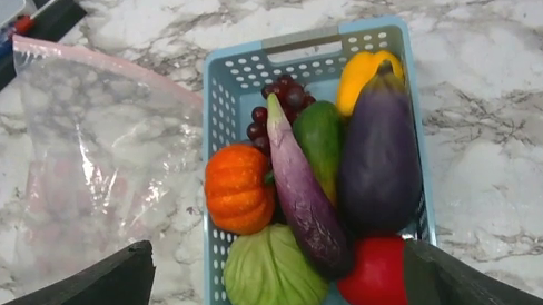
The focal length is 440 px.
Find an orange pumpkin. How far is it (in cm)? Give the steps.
Location: (239, 197)
Opposite edges: (239, 144), (239, 234)
Size in pixels = 234 - 144 = 90 px
True size ≈ 8.2 cm
Distance = focal length * true size / size in pixels = 440 * 8.2 / 90 = 40.1 cm
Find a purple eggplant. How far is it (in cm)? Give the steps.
Location: (323, 239)
Opposite edges: (267, 131), (342, 276)
Size in pixels = sqrt((342 - 267)^2 + (276 - 131)^2) = 163 px
True size ≈ 14.3 cm
Distance = focal length * true size / size in pixels = 440 * 14.3 / 163 = 38.6 cm
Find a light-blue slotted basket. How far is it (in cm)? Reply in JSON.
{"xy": [237, 70], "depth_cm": 47.9}
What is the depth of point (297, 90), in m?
0.455
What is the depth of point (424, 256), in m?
0.128
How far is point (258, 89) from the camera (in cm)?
51.7
